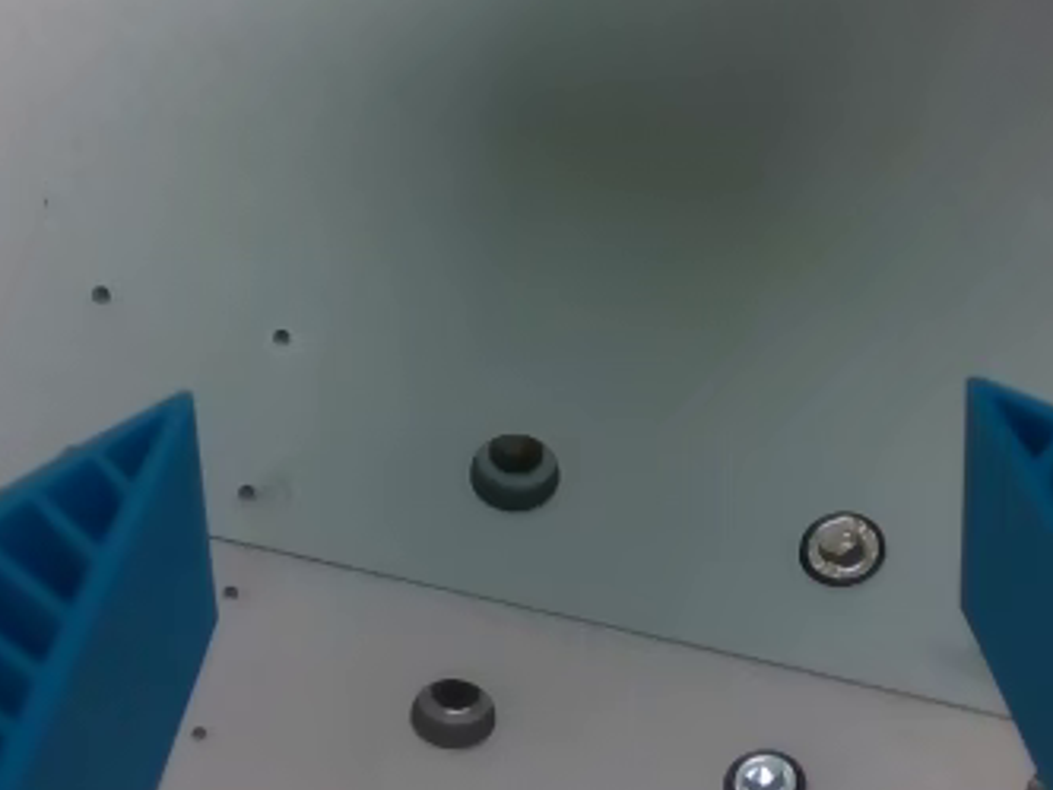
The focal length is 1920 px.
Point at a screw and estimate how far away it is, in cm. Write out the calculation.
Location: (842, 550)
Edges: (800, 548), (883, 548)
Apparent size = 883 − 800 = 83 px
Physical size ≈ 1.7 cm
Distance from the camera = focal length × physical size / apparent size = 1920 × 1.7 / 83 = 39.3 cm
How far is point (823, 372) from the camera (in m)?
0.385
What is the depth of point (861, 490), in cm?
39.6
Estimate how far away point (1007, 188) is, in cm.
36.9
